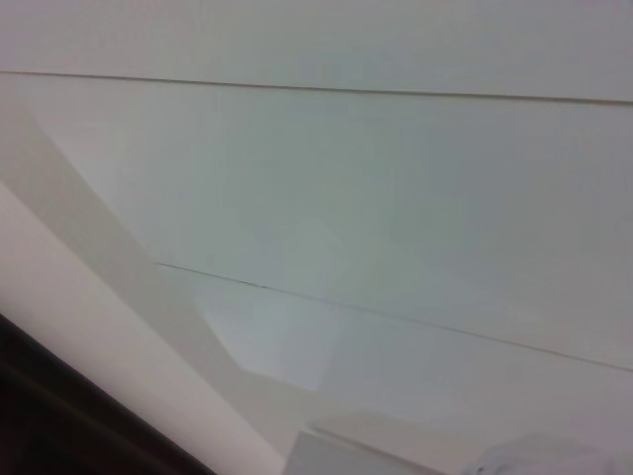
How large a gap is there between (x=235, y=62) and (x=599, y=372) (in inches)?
19.76

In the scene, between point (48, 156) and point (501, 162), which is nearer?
point (501, 162)

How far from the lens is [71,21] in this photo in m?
0.461

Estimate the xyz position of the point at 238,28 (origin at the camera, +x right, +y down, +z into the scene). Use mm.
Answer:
(-58, -145, 413)

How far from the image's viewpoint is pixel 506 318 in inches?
25.16

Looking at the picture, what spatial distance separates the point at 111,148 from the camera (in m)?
0.594

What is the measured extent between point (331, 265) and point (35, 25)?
356 millimetres

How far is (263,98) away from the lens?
465mm

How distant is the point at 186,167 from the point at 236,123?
10.0cm

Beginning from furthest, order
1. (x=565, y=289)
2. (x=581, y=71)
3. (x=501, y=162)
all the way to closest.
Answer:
1. (x=565, y=289)
2. (x=501, y=162)
3. (x=581, y=71)

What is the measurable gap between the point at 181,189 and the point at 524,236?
1.100ft

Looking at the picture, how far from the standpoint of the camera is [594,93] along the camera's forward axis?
376 millimetres

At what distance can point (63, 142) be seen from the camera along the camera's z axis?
61.4 centimetres

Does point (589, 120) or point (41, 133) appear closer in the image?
point (589, 120)

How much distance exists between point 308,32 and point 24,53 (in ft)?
0.887

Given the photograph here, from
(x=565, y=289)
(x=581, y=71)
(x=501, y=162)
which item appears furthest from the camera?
(x=565, y=289)

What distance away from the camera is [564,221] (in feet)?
1.596

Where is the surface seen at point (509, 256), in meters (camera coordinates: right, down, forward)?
(0.171, 0.016, 0.552)

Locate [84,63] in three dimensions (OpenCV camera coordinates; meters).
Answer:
(-0.196, -0.145, 0.498)

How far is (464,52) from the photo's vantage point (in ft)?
1.256

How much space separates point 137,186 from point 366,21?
35.0 centimetres

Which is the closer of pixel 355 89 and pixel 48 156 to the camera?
pixel 355 89

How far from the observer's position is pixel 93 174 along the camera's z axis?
64.8 cm
